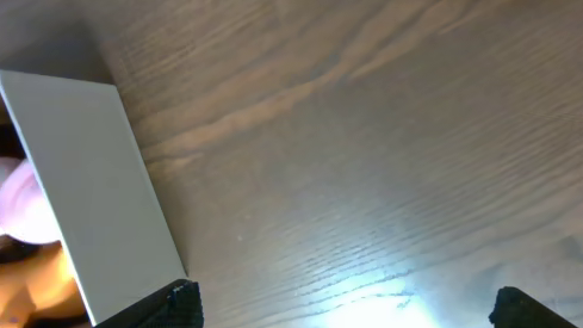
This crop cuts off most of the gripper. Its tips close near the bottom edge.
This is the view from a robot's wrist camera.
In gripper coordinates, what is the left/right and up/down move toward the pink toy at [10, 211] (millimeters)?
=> 225 mm to the left and 59 mm down
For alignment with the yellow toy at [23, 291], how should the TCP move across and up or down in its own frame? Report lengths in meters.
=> 0.250 m to the left and 0.136 m down
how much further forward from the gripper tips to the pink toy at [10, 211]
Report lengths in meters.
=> 0.149 m
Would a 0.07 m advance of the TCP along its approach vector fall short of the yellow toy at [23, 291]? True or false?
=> true
